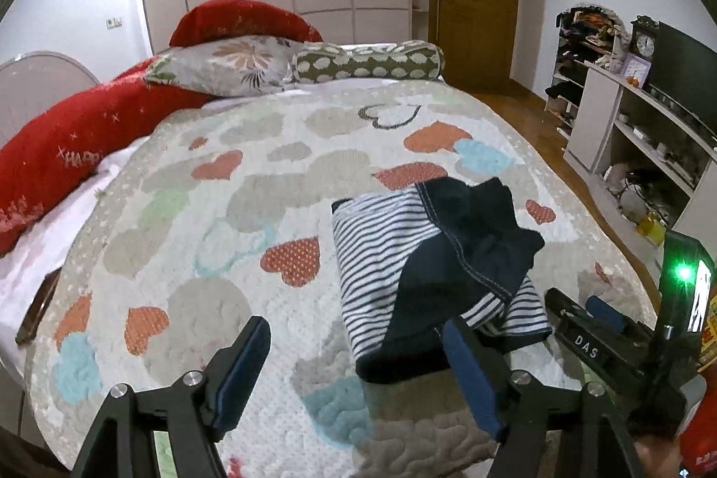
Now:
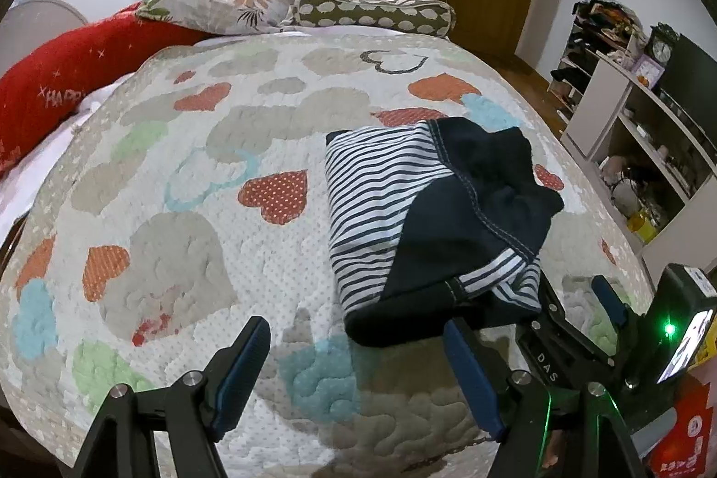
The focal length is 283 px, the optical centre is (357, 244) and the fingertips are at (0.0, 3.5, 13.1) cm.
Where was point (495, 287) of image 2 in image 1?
[480, 325]
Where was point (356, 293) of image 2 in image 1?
[363, 342]
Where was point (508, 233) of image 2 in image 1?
[489, 278]
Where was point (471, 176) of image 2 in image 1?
[458, 229]
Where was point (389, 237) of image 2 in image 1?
[388, 294]
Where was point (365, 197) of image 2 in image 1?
[366, 262]
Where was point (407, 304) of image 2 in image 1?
[405, 348]
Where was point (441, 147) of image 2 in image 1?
[430, 207]
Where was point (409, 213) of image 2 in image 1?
[403, 273]
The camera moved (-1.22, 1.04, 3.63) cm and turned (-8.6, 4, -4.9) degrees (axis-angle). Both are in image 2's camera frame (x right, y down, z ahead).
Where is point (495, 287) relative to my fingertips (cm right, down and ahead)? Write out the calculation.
Match in image 1: (480, 325)
Lens distortion: significant, but it mostly cancels in the depth
With the camera's turn undone = (480, 325) rotated by (8.6, -4, 4.9) degrees = (449, 288)
Disparity in x = 449 - 495 = -46 px
Pixels from centre = 449 - 357 = 92 px
Depth = (focal length · move right - pixels from centre · move ahead) / disparity = (283 · (-1.22) - 92 · 3.63) / (-46) = (-345.26 - 333.96) / (-46) = -679.22 / (-46) = 14.8 cm
Right of the camera ≈ 8.0 cm
Down from the camera ≈ 2.4 cm
From the fingertips = (right, down, depth) - fingertips = (8.0, 2.4, 14.8) - (0.0, 3.5, 13.1) = (8.0, -1.1, 1.7) cm
Between the fingers? no
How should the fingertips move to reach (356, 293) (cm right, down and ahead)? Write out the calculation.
Match in image 1: (363, 342)
Lens distortion: small
With the camera's turn undone = (363, 342) rotated by (8.6, -4, 4.9) degrees = (337, 296)
Disparity in x = 337 - 356 = -19 px
Pixels from centre = 337 - 357 = -20 px
Depth = (focal length · move right - pixels from centre · move ahead) / disparity = (283 · (-1.22) - (-20) · 3.63) / (-19) = (-345.26 - (-72.6)) / (-19) = -272.66 / (-19) = 14.4 cm
Right of the camera = (x - centre x) · depth / focal length = (356 - 357) · 14.4 / 283 = -0.1 cm
Down from the camera = (y - centre y) · depth / focal length = (293 - 244) · 14.4 / 283 = 2.5 cm
From the fingertips = (right, down, depth) - fingertips = (-0.1, 2.5, 14.4) - (0.0, 3.5, 13.1) = (-0.1, -1.0, 1.3) cm
Between the fingers? maybe
